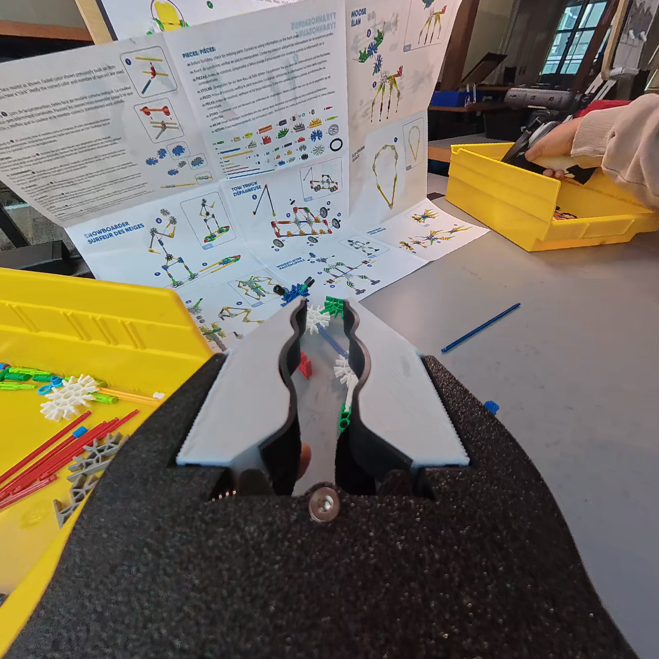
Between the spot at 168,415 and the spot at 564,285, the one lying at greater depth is the spot at 564,285.
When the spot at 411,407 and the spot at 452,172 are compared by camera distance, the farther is the spot at 452,172.
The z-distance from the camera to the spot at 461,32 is 120 inches.
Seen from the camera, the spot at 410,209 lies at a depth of 21 inches.
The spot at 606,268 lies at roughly 16 inches from the camera.
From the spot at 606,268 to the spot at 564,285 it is 4 inches.
